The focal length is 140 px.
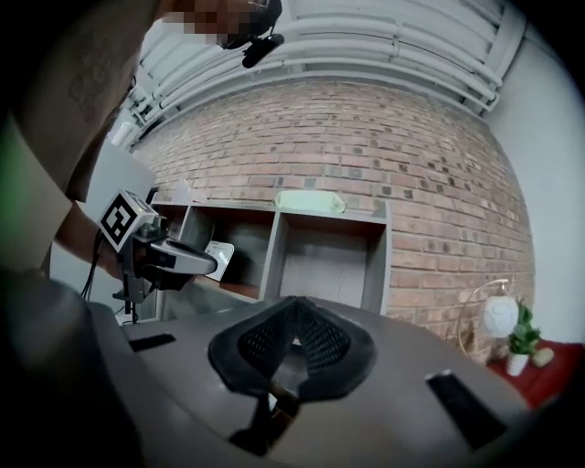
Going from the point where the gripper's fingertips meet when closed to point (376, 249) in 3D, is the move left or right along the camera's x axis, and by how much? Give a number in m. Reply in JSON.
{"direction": "right", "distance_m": 0.205}

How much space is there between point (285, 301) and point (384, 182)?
524 mm

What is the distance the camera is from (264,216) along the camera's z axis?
0.367 m

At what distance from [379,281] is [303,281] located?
212mm

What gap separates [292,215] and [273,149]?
0.416 meters

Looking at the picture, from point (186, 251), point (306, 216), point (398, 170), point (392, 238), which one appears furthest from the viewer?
point (398, 170)

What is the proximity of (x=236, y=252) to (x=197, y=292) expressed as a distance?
0.781 feet

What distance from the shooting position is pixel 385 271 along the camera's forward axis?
0.820 feet

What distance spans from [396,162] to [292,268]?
0.566m

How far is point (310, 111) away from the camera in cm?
60.1

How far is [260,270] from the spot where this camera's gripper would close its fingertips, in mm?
345

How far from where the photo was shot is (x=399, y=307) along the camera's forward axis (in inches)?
13.10

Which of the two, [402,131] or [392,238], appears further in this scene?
[402,131]

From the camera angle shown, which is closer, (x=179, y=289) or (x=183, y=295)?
(x=179, y=289)

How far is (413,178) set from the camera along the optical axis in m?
0.419

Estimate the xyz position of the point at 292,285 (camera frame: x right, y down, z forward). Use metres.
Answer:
(-0.015, 0.166, 0.400)

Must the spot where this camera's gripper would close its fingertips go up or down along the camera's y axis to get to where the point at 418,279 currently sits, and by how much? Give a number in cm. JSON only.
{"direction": "down", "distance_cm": 10.2}

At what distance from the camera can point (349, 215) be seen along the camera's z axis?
0.288 meters

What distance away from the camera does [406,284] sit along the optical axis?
13.62 inches

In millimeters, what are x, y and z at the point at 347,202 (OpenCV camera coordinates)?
(171, -96, 443)

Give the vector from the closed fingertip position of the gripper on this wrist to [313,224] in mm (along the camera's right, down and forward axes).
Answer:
(50, -70, 257)

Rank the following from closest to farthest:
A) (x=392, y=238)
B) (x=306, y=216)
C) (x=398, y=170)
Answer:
(x=306, y=216)
(x=392, y=238)
(x=398, y=170)

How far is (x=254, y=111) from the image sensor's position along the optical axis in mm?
693

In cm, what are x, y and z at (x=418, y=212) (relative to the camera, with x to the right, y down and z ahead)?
(42.5, -6.4, 38.9)

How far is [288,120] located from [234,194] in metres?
0.482

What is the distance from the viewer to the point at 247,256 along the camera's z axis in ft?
1.462

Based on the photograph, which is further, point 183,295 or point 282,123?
point 282,123
